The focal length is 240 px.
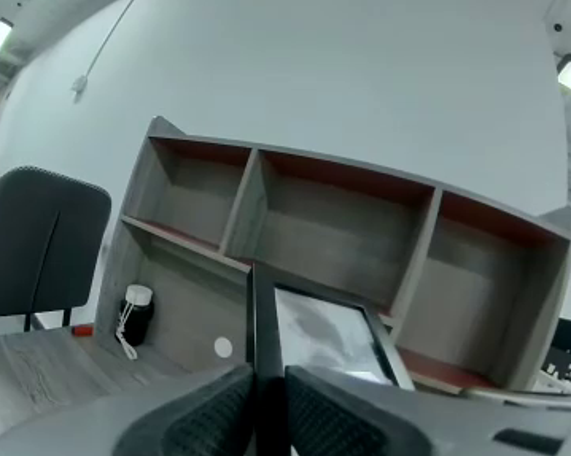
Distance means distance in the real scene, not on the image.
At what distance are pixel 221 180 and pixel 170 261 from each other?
253mm

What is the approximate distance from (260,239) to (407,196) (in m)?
0.31

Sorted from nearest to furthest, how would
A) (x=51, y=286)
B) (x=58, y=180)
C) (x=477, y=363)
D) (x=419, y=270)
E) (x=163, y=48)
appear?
1. (x=419, y=270)
2. (x=477, y=363)
3. (x=58, y=180)
4. (x=51, y=286)
5. (x=163, y=48)

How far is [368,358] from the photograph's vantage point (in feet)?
0.46

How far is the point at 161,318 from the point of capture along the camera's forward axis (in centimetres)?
57.6

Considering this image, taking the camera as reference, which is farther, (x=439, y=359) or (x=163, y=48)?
(x=163, y=48)

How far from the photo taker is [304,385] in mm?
90

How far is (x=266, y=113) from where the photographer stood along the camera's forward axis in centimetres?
59.4

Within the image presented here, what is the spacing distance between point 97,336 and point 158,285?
0.22 meters

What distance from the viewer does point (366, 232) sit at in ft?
1.55

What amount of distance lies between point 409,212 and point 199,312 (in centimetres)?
52.4

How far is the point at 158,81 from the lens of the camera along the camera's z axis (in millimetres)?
764

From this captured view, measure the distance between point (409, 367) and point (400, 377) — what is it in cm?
23.9

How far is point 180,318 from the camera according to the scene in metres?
0.56

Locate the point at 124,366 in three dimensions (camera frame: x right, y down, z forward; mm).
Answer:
(-373, 321, 438)

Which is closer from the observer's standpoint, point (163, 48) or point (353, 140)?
point (353, 140)

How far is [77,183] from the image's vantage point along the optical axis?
46.6 cm

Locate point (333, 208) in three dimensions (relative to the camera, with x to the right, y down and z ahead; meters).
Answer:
(0.099, -0.040, 0.500)

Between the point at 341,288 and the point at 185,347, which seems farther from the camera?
the point at 185,347

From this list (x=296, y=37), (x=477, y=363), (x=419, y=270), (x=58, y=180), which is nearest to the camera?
(x=419, y=270)

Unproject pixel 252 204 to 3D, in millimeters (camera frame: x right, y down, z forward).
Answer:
(-64, -46, 459)

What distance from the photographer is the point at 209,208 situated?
23.00 inches

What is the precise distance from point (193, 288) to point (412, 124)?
0.64 m
